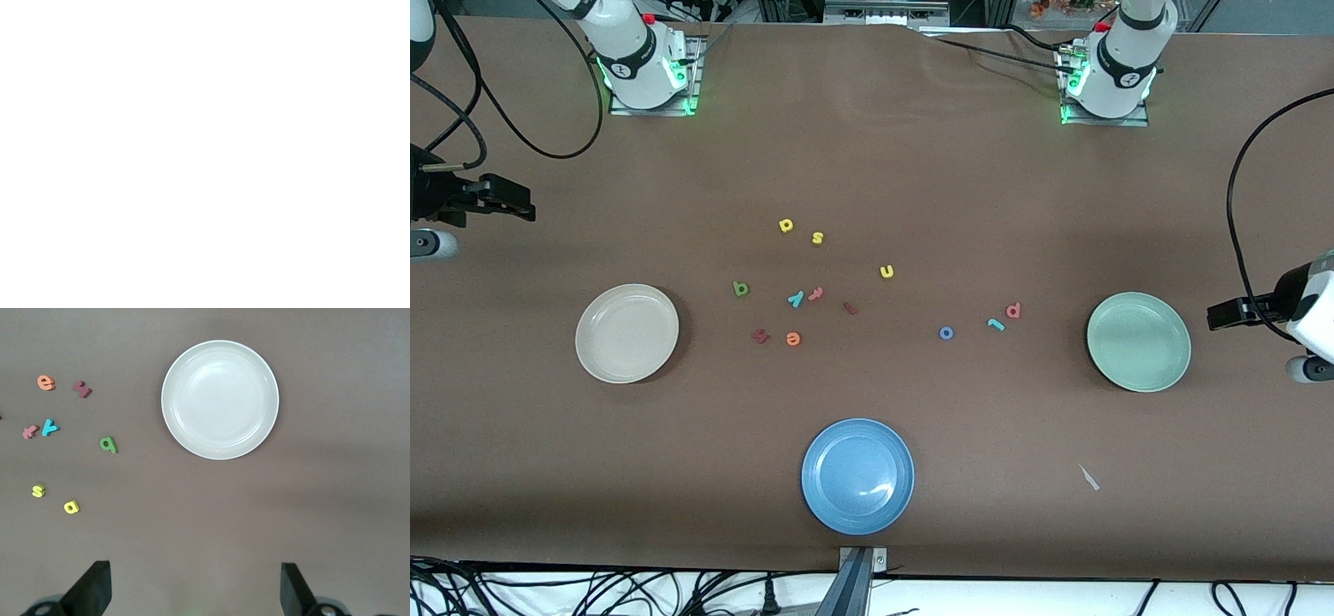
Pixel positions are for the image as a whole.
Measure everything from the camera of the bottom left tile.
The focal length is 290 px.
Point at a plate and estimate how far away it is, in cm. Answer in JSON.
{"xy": [220, 399], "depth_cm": 50.6}
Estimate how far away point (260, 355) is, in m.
0.484
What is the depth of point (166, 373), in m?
0.504
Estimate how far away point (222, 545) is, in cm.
59.9
